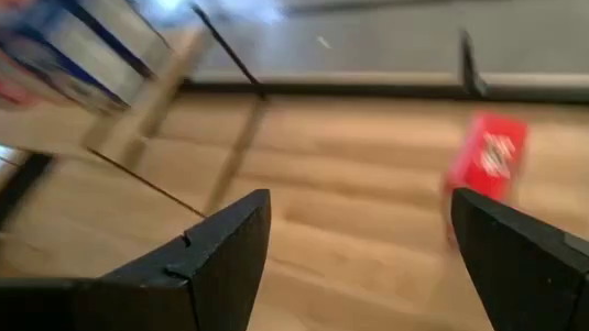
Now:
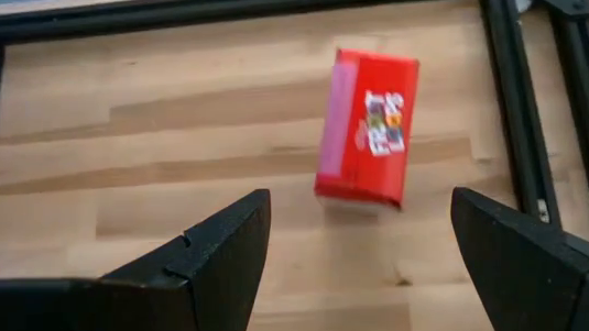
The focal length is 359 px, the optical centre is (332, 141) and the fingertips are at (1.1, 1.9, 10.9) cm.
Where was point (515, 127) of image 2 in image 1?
out of view
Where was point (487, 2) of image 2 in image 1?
out of view
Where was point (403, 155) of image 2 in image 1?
[508, 184]
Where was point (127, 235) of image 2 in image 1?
[304, 223]
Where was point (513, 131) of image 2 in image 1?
out of view
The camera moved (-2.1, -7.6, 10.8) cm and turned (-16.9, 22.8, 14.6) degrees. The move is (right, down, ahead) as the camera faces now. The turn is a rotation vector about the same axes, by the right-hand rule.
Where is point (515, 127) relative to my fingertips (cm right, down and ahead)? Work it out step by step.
Match in image 1: out of view, so can't triangulate
Estimated depth ≈ 26.9 cm
Right of the camera ≈ 13.9 cm
Down from the camera ≈ -1.1 cm
Offset = (right, down, depth) − fingertips = (13.9, -1.1, 26.9) − (1.1, 1.9, 10.9) = (12.8, -3.0, 16.0) cm
Between the fingers? no
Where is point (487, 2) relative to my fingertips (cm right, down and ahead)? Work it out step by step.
Match in image 1: out of view, so can't triangulate
Estimated depth ≈ 29.9 cm
Right of the camera = (x − centre x) × depth ÷ focal length = (487 − 332) × 29.9 ÷ 359 = 12.9 cm
Down from the camera = (y − centre y) × depth ÷ focal length = (2 − 141) × 29.9 ÷ 359 = -11.6 cm
Offset = (right, down, depth) − fingertips = (12.9, -11.6, 29.9) − (1.1, 1.9, 10.9) = (11.8, -13.5, 19.0) cm
Between the fingers? no
